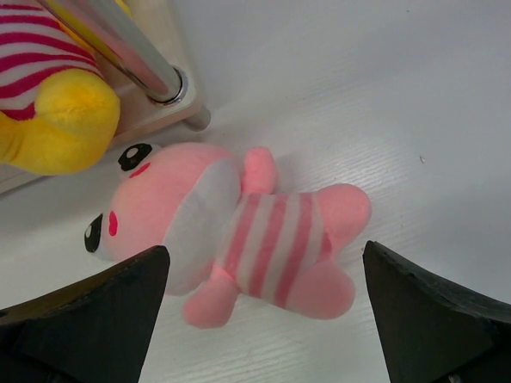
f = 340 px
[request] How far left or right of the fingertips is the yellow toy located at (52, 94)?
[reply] 0.102 m left
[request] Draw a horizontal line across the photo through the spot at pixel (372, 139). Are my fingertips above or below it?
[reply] below
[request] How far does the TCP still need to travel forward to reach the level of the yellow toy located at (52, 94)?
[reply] 0.065 m
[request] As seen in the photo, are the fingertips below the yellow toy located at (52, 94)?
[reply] yes
